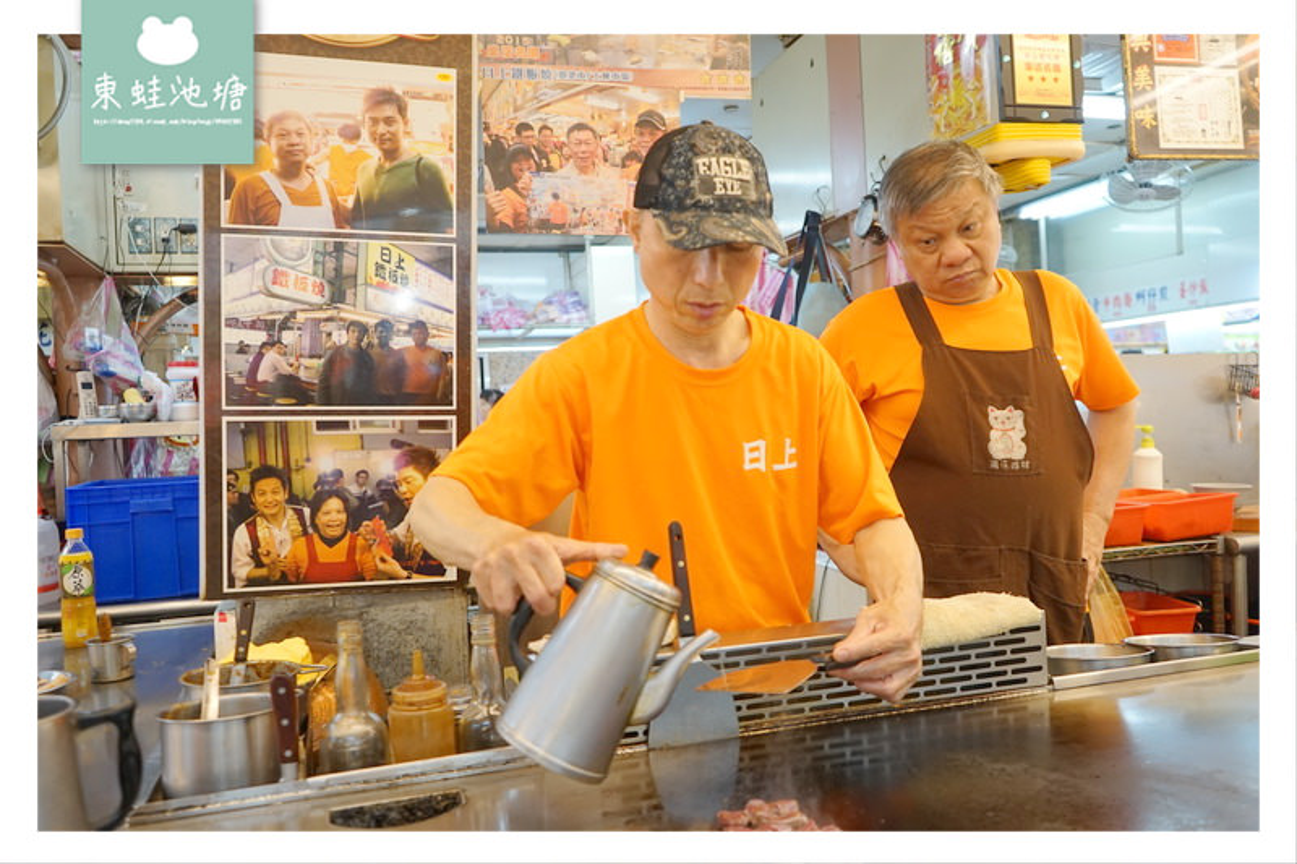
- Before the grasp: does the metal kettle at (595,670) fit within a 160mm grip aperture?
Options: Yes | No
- No
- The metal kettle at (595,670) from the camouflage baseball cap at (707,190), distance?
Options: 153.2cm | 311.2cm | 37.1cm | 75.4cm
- 75.4cm
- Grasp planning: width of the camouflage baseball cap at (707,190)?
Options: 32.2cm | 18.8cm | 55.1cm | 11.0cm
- 18.8cm
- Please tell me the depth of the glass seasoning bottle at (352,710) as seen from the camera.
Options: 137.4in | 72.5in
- 72.5in
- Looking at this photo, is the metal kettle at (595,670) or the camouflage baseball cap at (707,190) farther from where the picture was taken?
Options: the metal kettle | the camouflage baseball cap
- the camouflage baseball cap
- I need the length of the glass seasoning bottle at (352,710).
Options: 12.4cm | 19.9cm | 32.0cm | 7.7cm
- 19.9cm
